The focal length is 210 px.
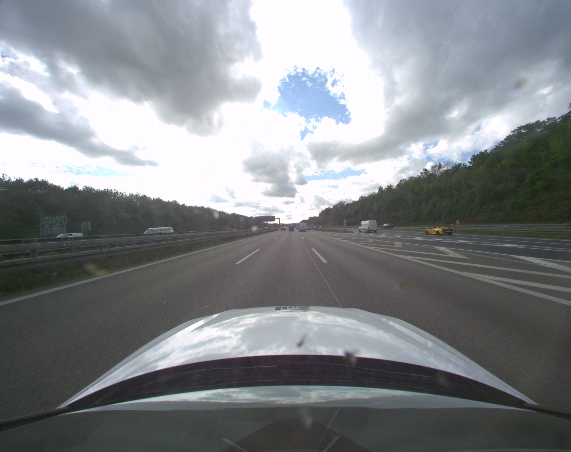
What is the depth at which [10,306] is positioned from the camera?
4.38 meters

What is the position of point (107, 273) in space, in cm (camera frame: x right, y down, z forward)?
(-653, 171, 765)

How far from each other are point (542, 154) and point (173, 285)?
66951mm

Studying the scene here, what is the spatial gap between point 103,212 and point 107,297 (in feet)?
270

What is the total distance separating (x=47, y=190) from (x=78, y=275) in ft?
270

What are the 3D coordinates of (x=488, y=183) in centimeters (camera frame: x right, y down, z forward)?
(4192, -846, 4511)

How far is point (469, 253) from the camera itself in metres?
11.2

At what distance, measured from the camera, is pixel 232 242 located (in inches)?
877

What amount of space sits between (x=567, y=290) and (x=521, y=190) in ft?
161

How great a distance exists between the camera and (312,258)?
10186mm

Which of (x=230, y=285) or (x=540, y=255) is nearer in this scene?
(x=230, y=285)

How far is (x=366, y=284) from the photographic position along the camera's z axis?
17.9 feet

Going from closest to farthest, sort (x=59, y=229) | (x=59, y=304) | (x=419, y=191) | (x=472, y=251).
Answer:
(x=59, y=304)
(x=472, y=251)
(x=59, y=229)
(x=419, y=191)

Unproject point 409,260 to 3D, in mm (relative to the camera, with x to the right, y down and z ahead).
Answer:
(5120, 1513, 9113)

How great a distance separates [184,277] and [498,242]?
2137 cm

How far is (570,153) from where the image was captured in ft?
125

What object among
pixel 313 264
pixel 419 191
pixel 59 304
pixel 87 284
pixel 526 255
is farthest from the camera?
pixel 419 191

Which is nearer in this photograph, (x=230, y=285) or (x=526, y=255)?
(x=230, y=285)

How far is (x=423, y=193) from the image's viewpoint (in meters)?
71.6

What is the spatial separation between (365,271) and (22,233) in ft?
256

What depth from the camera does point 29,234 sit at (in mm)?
51049

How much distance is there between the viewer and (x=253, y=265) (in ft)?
28.1

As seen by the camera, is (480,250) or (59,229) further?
(59,229)
